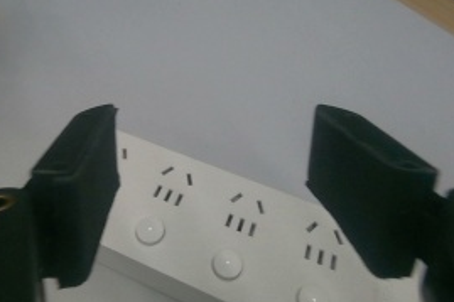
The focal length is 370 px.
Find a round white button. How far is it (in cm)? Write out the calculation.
Position in the image: (227, 264)
Edges: (213, 264), (242, 264)
Apparent size = 242 - 213 = 29 px
Actual size ~ 1.4 cm
Depth = focal length * actual size / apparent size = 370 * 1.4 / 29 = 17.9 cm
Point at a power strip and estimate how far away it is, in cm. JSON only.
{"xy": [220, 240], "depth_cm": 19.0}
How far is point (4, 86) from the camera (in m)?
0.30
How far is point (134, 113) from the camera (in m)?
0.29
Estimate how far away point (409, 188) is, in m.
0.07
